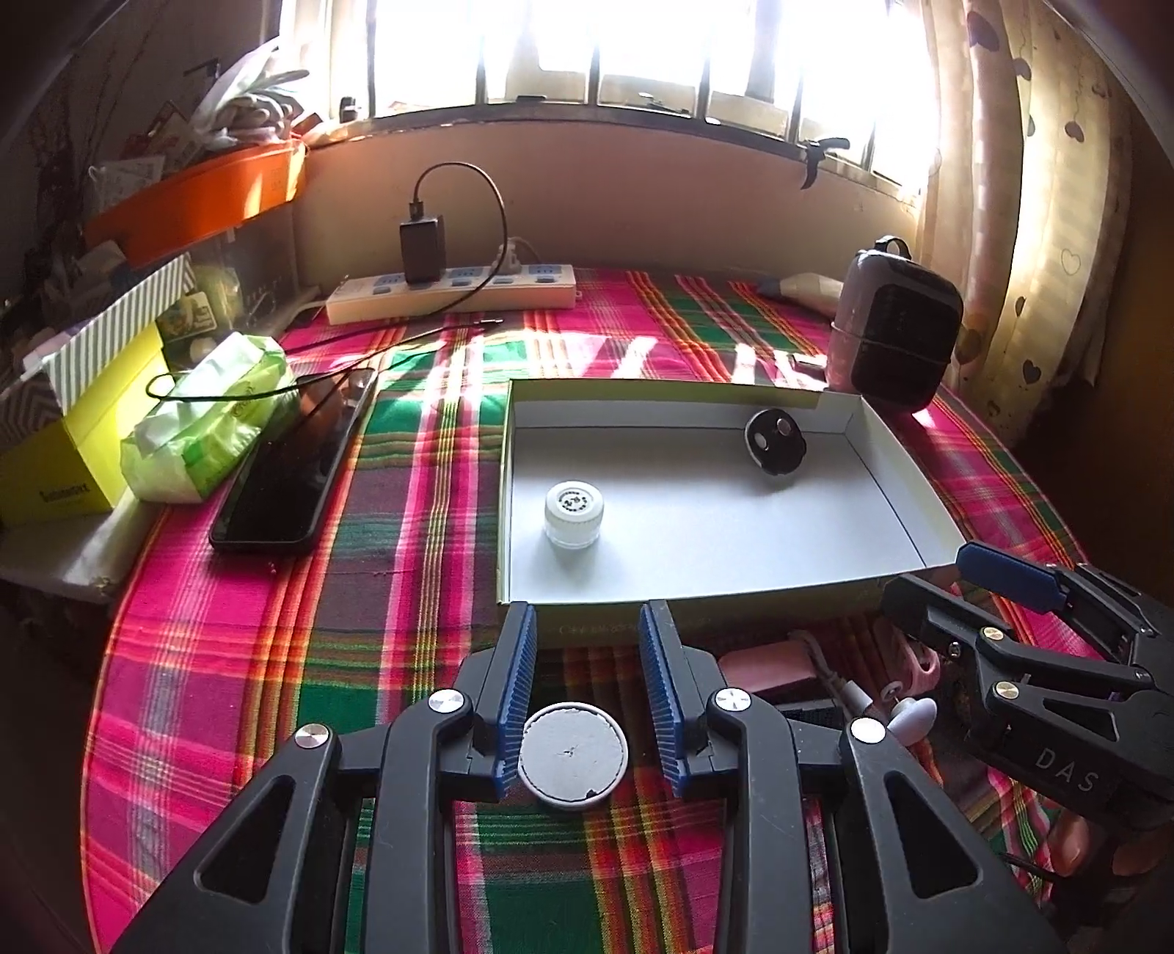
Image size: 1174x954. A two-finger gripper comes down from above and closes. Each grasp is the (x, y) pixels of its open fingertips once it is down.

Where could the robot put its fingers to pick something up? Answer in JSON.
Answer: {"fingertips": [[710, 447], [822, 455]]}

